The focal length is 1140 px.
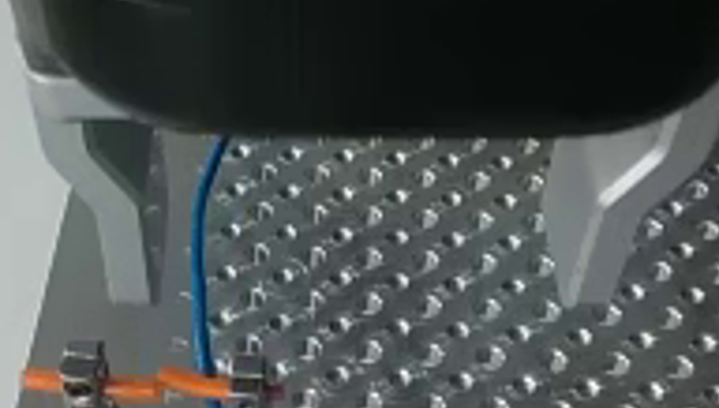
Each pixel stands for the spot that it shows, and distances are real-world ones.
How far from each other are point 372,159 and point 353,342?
0.086m

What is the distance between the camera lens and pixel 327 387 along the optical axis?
364mm

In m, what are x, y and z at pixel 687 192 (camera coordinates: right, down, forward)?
(0.121, -0.004, 0.432)

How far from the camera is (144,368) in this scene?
0.366 metres

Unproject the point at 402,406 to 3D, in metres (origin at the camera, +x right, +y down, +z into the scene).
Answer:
(0.014, 0.064, 0.361)

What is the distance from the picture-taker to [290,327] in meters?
0.380

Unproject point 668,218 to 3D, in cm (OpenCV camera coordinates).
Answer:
(11.1, 0.6, 42.2)

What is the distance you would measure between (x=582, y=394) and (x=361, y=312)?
76 millimetres

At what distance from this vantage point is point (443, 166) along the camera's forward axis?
0.434 m

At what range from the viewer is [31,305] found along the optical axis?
1.269 feet

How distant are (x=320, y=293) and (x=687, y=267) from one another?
0.129 m

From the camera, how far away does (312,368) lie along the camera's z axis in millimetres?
369

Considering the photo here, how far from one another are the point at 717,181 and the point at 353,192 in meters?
0.136

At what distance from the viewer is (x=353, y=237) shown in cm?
40.7

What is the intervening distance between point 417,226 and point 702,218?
0.338 ft

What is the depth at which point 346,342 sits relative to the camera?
0.377m

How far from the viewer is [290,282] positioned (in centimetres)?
39.3
